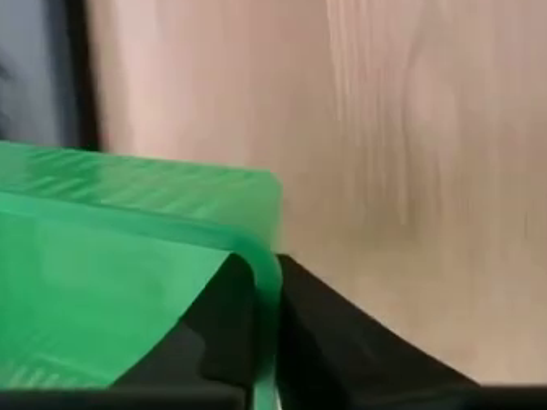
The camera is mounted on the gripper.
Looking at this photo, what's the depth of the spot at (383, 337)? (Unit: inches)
2.8
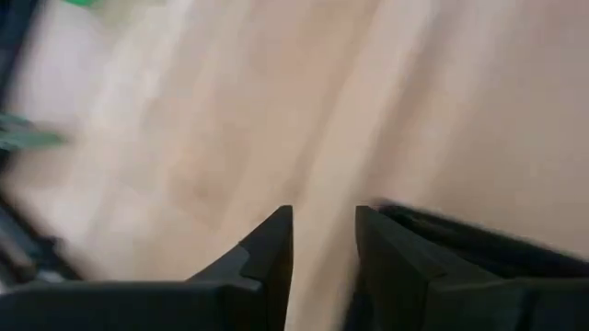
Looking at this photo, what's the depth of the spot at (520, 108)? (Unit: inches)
7.6
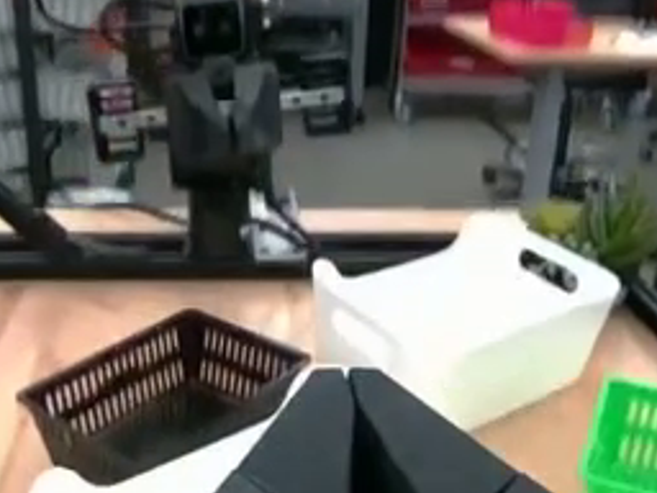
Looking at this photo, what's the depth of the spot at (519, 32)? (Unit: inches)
101.0
